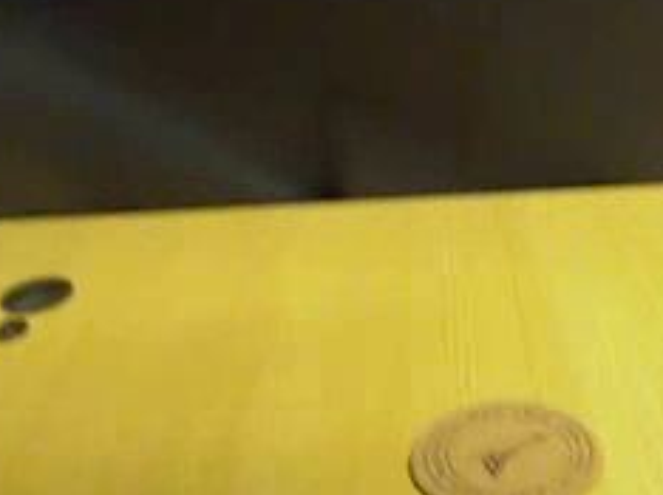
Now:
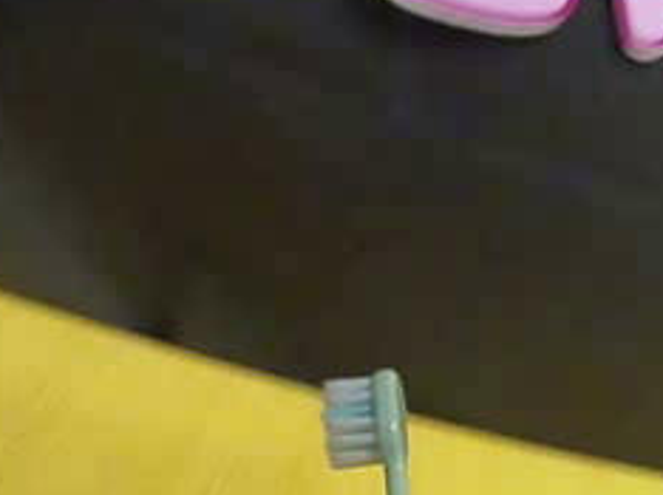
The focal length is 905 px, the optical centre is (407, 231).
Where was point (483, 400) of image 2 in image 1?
[645, 155]
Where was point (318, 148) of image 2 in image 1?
out of view
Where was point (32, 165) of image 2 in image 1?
[169, 70]
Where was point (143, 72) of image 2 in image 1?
out of view
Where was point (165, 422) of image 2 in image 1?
[394, 257]
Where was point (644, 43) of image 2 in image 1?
out of view
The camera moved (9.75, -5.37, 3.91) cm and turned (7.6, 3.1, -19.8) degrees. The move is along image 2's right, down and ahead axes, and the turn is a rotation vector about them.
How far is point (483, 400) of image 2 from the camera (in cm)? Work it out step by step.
Same point in image 1: (645, 155)
Lens distortion: too large to triangulate
Estimated depth ≈ 65.4 cm
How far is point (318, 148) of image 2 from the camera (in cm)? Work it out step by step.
Same point in image 1: out of view, so can't triangulate
Estimated depth ≈ 57.0 cm
